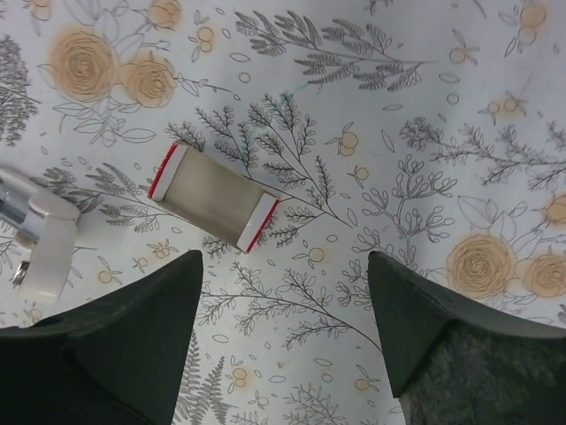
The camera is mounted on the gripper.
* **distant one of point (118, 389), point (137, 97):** point (137, 97)
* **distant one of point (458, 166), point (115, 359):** point (458, 166)
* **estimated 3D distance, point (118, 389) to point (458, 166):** 19.2cm
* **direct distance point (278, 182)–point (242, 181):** 2.1cm
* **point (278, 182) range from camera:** 20.3cm
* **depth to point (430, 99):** 19.1cm
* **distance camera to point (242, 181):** 20.1cm
